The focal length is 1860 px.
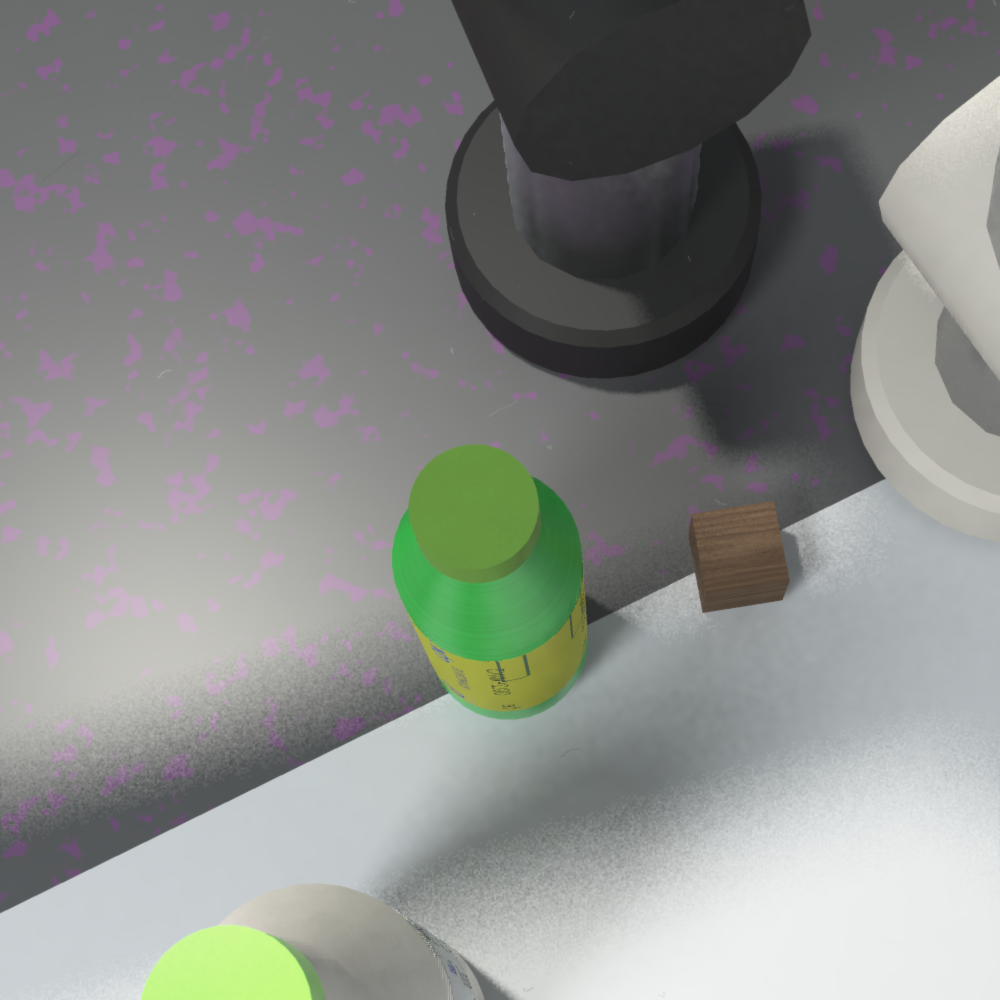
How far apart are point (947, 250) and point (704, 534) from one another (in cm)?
12.0

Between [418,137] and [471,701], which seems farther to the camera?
[418,137]

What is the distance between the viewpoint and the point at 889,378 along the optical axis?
0.549 m

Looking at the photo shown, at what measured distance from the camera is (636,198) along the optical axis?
1.688ft

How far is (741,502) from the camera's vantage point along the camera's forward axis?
0.578 metres

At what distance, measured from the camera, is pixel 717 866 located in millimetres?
546

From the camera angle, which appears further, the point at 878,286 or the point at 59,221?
the point at 59,221

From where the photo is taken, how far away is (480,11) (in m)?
0.427

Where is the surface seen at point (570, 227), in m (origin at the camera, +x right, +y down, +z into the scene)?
(0.020, -0.078, 0.531)

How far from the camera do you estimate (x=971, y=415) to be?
0.542 m

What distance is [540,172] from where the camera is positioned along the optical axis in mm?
450

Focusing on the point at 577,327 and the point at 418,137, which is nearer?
the point at 577,327

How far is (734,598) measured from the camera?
1.823ft

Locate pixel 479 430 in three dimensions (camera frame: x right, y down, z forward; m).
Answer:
(-0.006, -0.022, 0.590)

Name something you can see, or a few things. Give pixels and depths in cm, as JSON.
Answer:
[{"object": "block", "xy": [738, 556], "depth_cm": 54.7}]

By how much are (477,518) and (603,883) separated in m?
0.166

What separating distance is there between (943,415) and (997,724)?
0.093m

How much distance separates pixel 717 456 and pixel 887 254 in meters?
0.088
